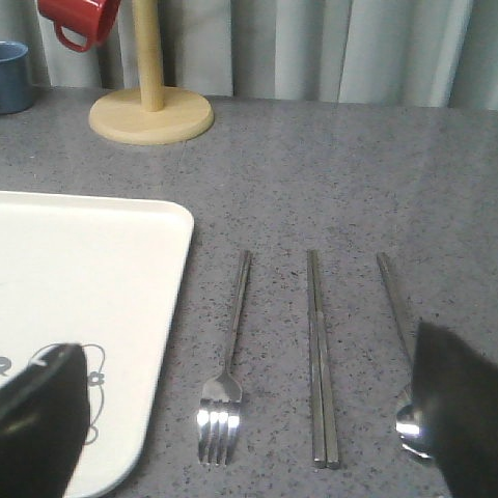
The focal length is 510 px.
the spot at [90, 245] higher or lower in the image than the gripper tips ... higher
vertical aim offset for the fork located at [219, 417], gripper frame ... down 13.5 centimetres
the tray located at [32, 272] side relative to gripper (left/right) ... left
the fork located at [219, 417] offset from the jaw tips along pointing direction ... 14.8 centimetres
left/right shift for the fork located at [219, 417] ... left 1.9 centimetres
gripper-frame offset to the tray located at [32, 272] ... left 16.9 centimetres, then down 9.4 centimetres, then forward 26.3 centimetres
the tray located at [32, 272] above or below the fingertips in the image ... above
